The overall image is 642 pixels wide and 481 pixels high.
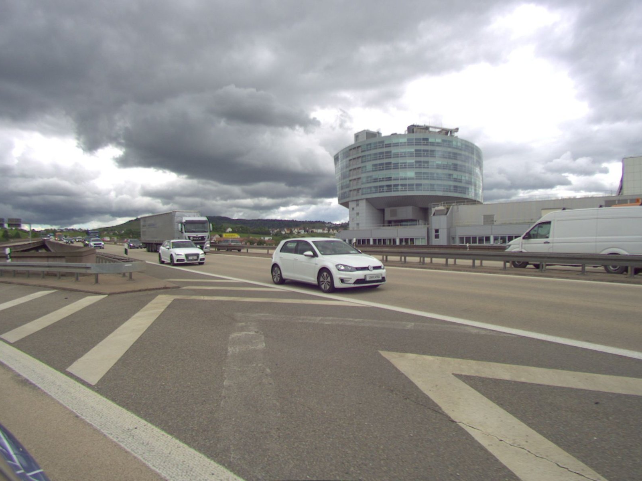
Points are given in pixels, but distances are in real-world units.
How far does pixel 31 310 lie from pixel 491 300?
11.1 meters

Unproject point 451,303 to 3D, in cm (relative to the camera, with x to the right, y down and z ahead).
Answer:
(289, 136, 888)

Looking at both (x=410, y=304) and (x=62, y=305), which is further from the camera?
(x=62, y=305)

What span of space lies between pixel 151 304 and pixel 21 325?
273 cm

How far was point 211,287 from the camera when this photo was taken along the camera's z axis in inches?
538

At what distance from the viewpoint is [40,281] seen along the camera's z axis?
17537mm

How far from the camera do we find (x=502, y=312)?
7716 millimetres

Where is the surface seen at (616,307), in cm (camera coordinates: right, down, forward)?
(587, 130, 797)

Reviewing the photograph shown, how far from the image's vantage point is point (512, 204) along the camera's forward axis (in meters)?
71.8

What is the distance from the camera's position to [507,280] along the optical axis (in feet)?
42.7

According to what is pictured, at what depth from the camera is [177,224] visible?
35.8 metres

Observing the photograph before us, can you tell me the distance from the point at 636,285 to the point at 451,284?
15.8 feet

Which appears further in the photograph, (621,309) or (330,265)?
(330,265)

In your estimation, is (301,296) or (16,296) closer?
(301,296)

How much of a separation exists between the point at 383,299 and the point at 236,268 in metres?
14.3

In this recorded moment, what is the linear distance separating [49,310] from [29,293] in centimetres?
496

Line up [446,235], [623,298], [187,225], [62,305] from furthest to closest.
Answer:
[446,235] > [187,225] > [62,305] > [623,298]

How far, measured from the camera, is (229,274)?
1874 cm

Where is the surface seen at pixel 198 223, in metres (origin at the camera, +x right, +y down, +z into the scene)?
(-11.32, -1.57, 36.89)

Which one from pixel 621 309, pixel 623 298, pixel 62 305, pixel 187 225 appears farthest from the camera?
pixel 187 225

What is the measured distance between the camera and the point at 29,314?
9285 millimetres

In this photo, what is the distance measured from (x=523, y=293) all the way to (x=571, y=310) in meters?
2.47

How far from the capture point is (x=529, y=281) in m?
12.7
